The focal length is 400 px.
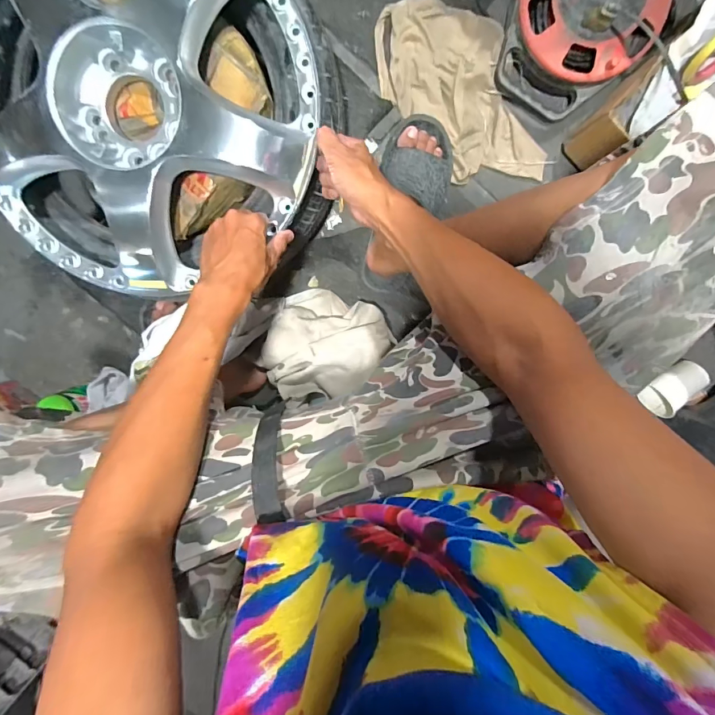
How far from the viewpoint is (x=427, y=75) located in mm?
620

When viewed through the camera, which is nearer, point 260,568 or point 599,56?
point 260,568

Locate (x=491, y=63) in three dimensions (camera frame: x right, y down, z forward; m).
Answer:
(0.201, -0.438, 0.589)

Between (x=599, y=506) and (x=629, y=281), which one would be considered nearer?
(x=599, y=506)

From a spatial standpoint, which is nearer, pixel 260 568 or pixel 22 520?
pixel 260 568

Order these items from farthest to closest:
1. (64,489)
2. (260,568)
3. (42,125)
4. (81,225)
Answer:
(81,225)
(42,125)
(64,489)
(260,568)

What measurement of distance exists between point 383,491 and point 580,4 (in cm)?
68.9

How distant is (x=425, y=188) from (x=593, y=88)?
0.287 meters

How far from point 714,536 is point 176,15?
62.2 cm

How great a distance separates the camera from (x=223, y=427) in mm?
419

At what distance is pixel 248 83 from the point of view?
0.476 meters

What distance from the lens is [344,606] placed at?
0.714 ft

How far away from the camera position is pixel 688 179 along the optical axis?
283 mm

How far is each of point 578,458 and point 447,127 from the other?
595 millimetres

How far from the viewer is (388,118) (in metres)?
0.657

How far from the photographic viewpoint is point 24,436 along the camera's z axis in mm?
393

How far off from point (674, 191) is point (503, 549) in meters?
0.280

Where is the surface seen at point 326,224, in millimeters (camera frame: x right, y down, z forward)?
(-54, -234, 707)

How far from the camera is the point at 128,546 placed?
0.969 ft

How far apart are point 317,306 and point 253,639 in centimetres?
56.0

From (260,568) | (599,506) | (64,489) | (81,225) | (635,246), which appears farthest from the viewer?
(81,225)

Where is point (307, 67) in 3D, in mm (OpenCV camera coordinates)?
(-59, -341, 468)

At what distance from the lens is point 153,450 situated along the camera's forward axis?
325 millimetres
